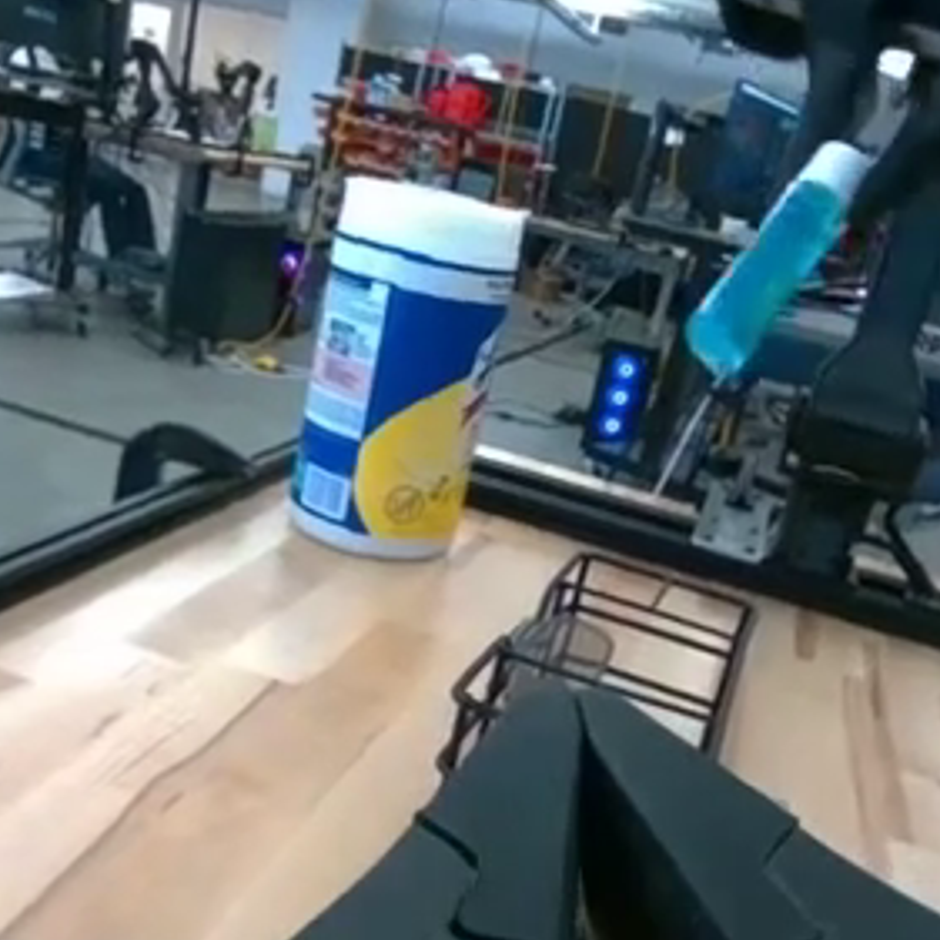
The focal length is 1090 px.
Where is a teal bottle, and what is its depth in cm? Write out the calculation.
Pixel: (804, 225)
Edge pixels: (704, 363), (855, 150)
Span in pixels = sqrt((855 - 704)**2 + (363 - 150)**2) = 261 px
Actual span ~ 9.7 cm
Distance from the camera = focal length * actual span / span in pixels = 1090 * 9.7 / 261 = 40.5 cm
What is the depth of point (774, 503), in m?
0.790
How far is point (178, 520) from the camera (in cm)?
66.5
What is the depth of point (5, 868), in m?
0.367
